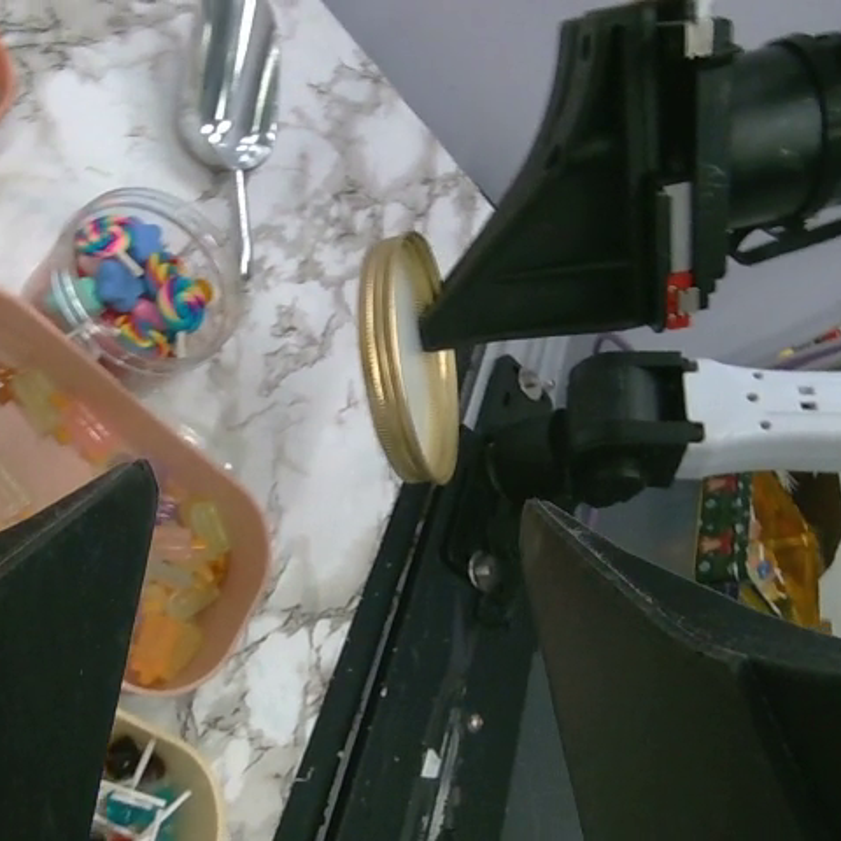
Question: What about the shiny metal scoop at x=228, y=91, within 610 millimeters of the jaw tips? (Y/N)
Answer: Y.

